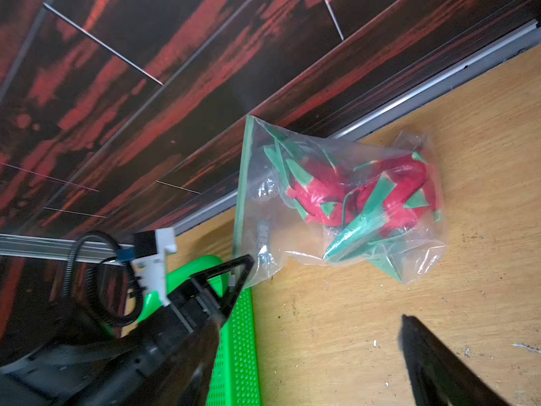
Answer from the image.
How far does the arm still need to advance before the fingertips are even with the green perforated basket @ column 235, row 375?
I'd say 13 cm.
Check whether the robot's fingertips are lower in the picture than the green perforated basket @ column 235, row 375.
No.
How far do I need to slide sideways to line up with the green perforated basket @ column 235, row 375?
Looks like 10 cm left.
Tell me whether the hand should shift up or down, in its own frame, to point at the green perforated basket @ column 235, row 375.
Go down.
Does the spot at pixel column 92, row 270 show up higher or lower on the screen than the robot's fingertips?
The spot at pixel column 92, row 270 is higher in the picture.
